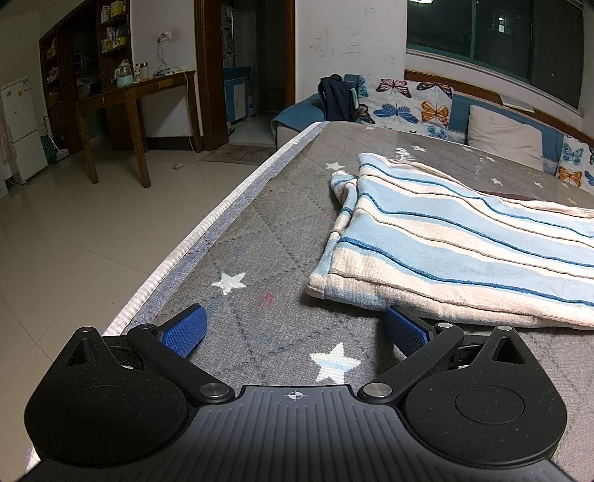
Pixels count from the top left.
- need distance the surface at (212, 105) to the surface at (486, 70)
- The surface at (212, 105) and the surface at (486, 70) are 2.48 metres apart.
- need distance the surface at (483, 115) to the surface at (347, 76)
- The surface at (483, 115) and the surface at (347, 76) are 0.93 metres apart.
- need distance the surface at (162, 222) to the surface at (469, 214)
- The surface at (162, 222) and the surface at (469, 214) are 1.56 metres apart.
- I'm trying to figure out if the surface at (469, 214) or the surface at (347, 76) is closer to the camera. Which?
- Of the surface at (347, 76) and the surface at (469, 214), the one nearer the lens is the surface at (469, 214).
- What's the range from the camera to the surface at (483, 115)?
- In this image, the depth of the surface at (483, 115) is roughly 1.34 metres.
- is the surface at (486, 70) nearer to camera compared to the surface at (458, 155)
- no
